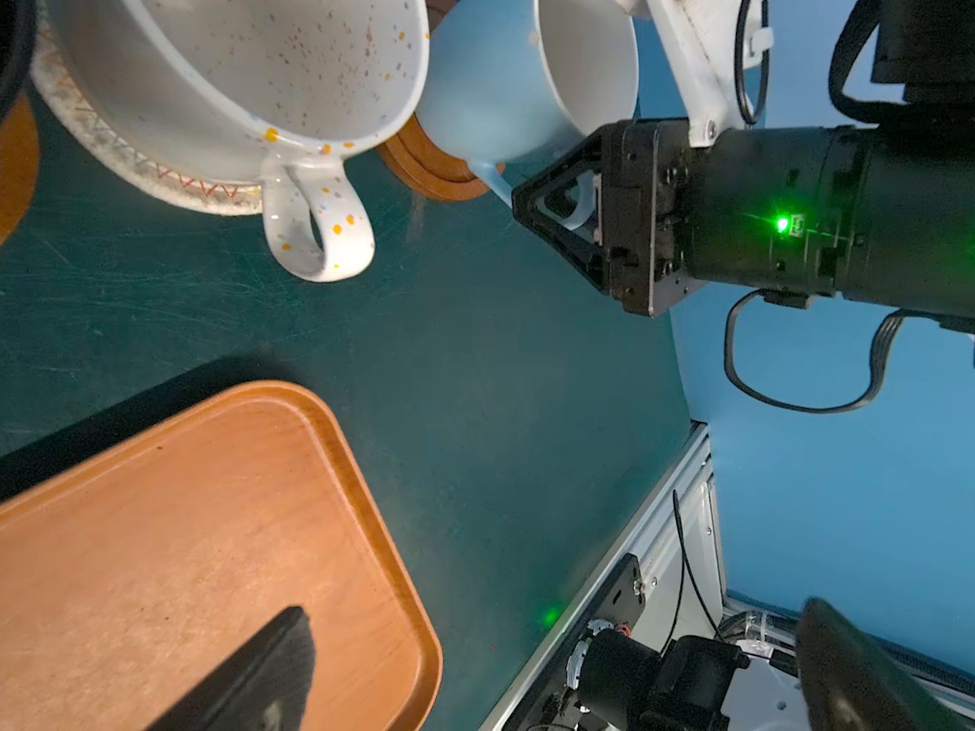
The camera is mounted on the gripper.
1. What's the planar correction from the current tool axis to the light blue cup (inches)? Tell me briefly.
You'd go 0.3 inches left and 3.6 inches up.
